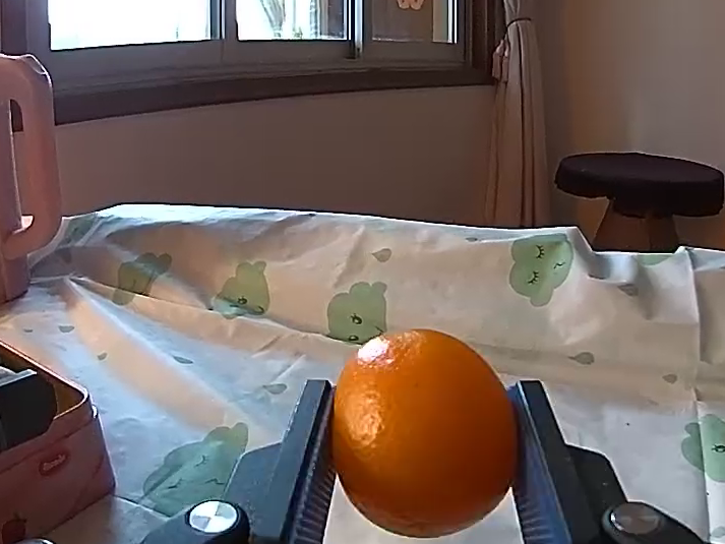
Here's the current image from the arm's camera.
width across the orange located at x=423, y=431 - 1.3 inches
